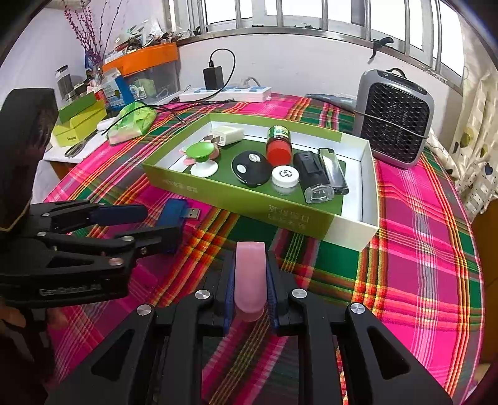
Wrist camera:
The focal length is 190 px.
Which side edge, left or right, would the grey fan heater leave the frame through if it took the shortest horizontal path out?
Right.
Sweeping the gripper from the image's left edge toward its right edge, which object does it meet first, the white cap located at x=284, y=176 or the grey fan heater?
The white cap.
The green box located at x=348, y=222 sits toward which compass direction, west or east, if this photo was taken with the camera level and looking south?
West.
